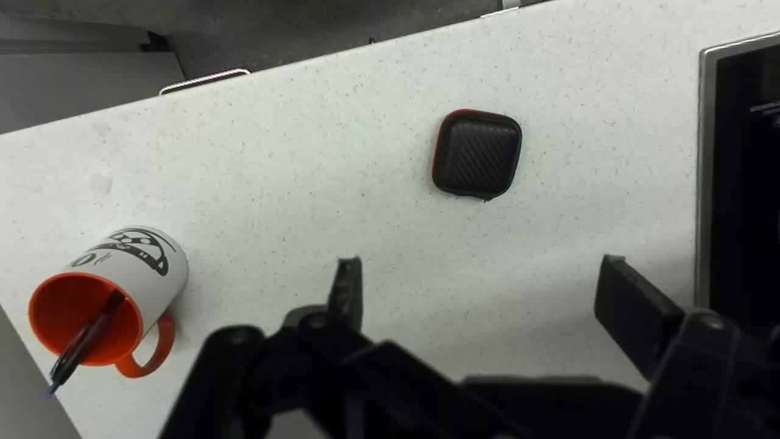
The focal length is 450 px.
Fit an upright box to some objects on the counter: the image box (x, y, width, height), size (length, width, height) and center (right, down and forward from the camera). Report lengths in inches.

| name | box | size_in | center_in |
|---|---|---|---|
| white and orange mug | [29, 226, 159, 152] | [4.6, 3.6, 3.9] | [-8.7, 2.9, 15.4] |

